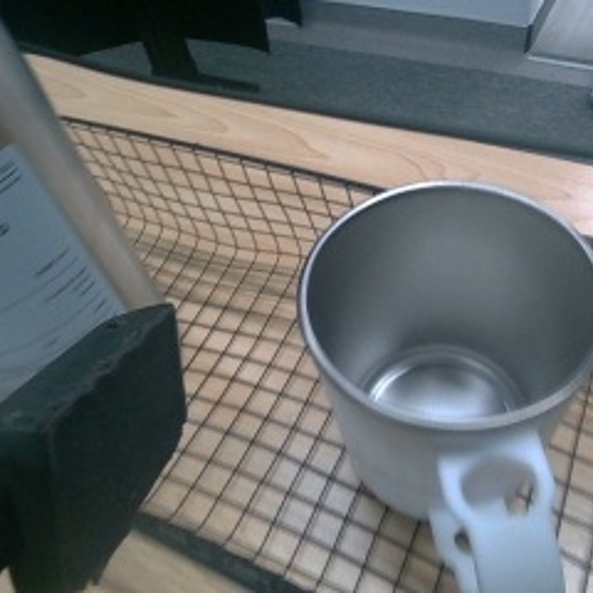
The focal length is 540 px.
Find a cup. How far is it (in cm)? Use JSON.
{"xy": [455, 302], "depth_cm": 21.1}
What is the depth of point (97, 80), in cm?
44.7
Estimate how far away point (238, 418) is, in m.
0.244
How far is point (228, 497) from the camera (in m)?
0.222
